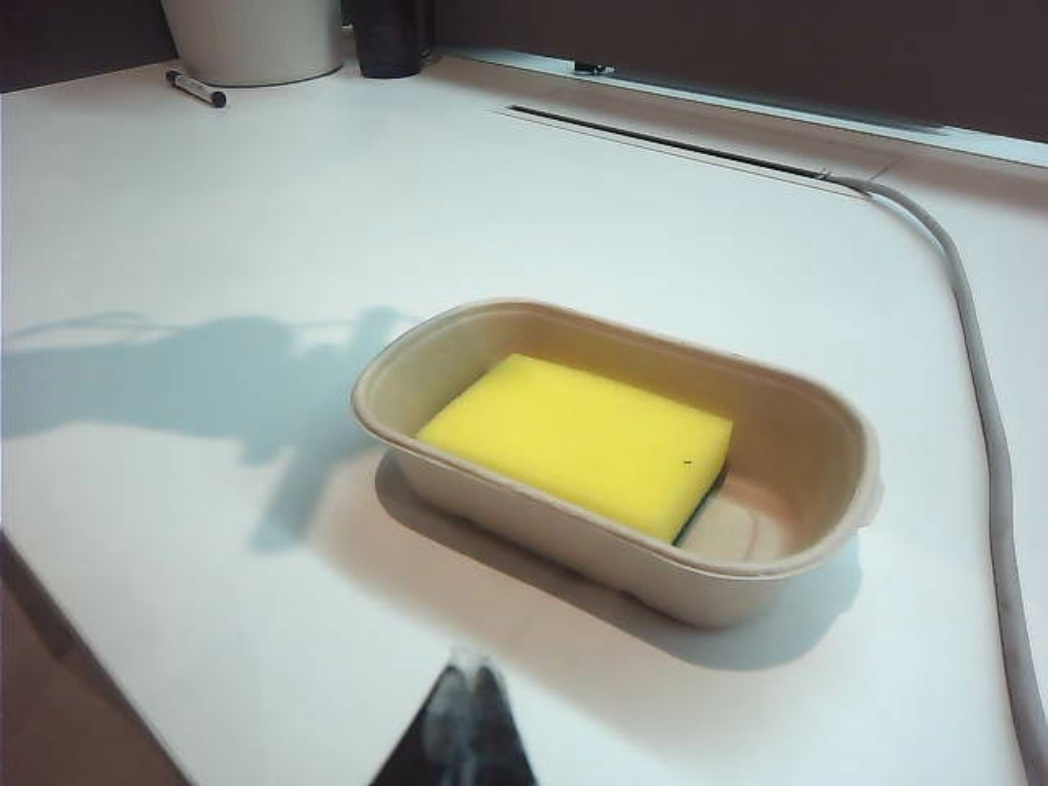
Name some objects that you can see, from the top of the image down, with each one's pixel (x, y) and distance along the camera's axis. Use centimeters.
white bucket: [225, 43], 80.6 cm
marker pen: [177, 79], 84.1 cm
yellow sponge: [644, 460], 26.4 cm
gray cable: [1024, 709], 21.7 cm

